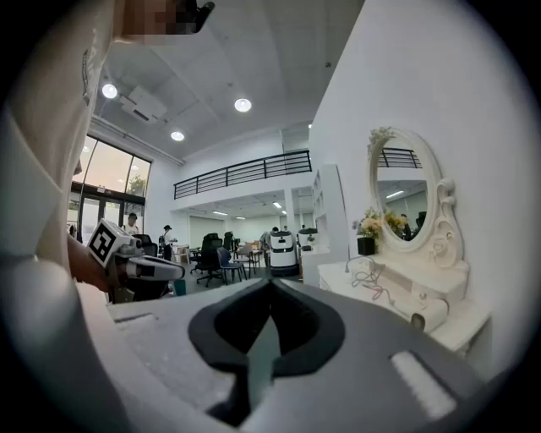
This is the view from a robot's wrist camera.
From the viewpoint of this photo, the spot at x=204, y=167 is 5.0 meters away.
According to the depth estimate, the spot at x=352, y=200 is 1.3 meters from the camera.
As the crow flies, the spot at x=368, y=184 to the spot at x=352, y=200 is 0.5 meters.
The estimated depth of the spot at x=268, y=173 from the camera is 4.3 meters.
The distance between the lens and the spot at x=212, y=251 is 3.0 meters.
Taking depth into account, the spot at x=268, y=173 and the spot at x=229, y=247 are 2.7 meters apart.
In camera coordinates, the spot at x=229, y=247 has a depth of 3.6 meters.
